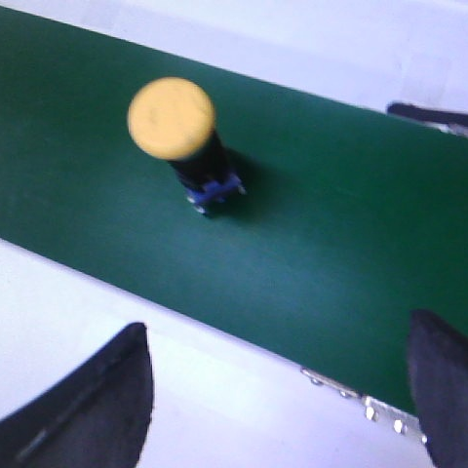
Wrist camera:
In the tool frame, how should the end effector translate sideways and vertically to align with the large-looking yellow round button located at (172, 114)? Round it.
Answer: Left: 5 centimeters, up: 4 centimeters.
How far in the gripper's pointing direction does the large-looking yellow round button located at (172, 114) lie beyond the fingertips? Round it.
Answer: 10 centimeters.
